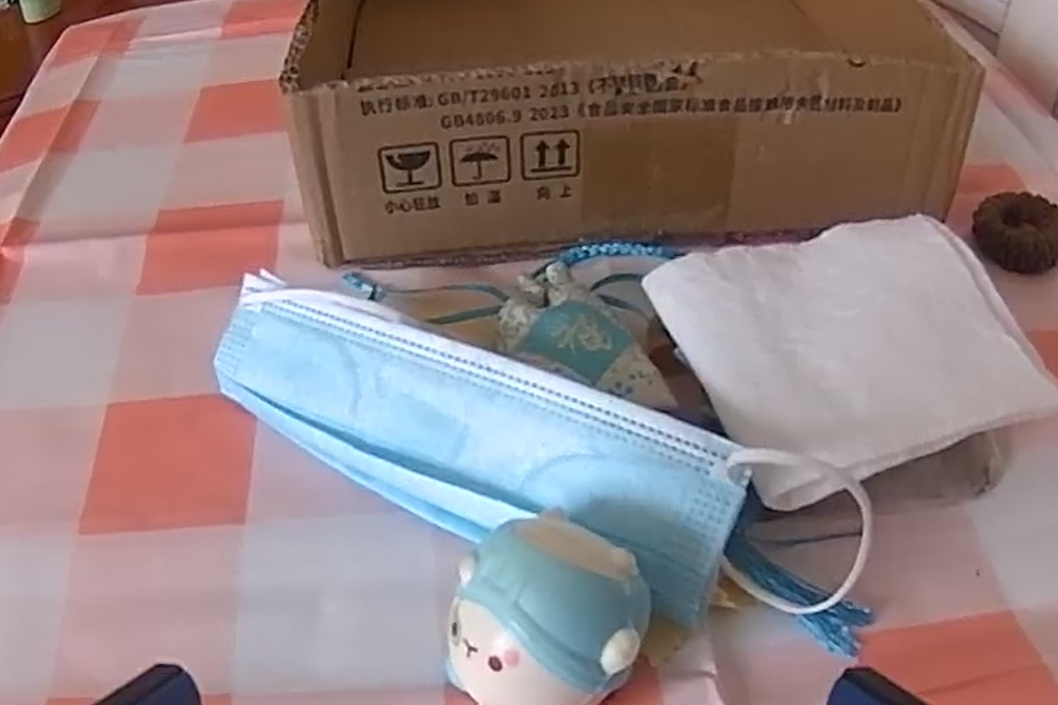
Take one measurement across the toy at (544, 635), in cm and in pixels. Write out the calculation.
True size ~ 4.4 cm
Edge pixels: (456, 587), (625, 680)
Apparent size = sqrt((625 - 456)**2 + (680 - 587)**2) = 193 px
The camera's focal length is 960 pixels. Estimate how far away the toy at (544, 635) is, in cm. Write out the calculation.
Distance from the camera = focal length * true size / apparent size = 960 * 4.4 / 193 = 21.9 cm
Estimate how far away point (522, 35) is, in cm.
45.9
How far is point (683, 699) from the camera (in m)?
0.236
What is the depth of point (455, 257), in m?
0.352
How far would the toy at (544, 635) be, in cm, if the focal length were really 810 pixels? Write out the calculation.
Distance from the camera = focal length * true size / apparent size = 810 * 4.4 / 193 = 18.5 cm
